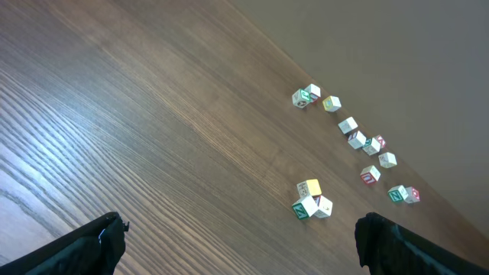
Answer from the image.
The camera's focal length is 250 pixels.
How far apart are the jaw tips and the pale baseball-marked cube at pixel (304, 207)?

roughly 37.1 cm

left/right distance from the fingertips to the yellow-faced cube at pixel (308, 187)

11.9 cm right

Give me the depth of the yellow-faced cube at pixel (308, 187).

roughly 46.5 cm

